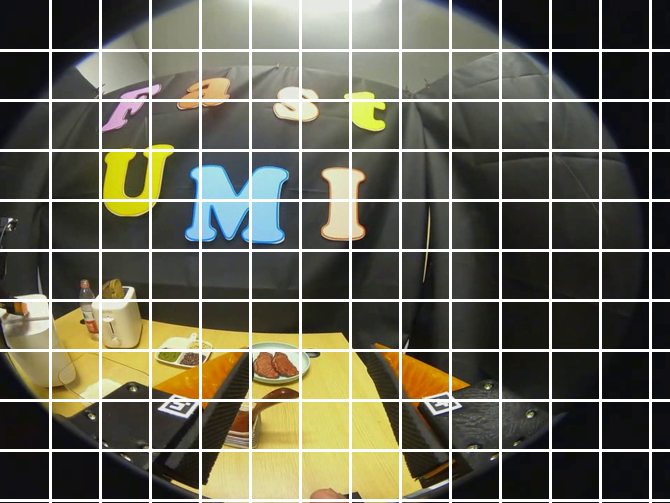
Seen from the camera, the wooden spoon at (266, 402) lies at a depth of 22.6 centimeters.
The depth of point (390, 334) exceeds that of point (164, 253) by 23.1 centimeters.
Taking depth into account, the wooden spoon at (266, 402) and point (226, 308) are 55.6 centimeters apart.
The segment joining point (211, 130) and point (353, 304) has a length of 94.3 centimeters.
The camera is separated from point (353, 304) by 82.9 centimeters.
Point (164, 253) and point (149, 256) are 6.5 centimeters apart.
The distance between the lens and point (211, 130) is 64.8 centimeters.
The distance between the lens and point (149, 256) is 59.7 centimeters.
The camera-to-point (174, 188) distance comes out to 61.8 centimeters.
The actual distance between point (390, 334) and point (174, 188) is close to 105.5 centimeters.
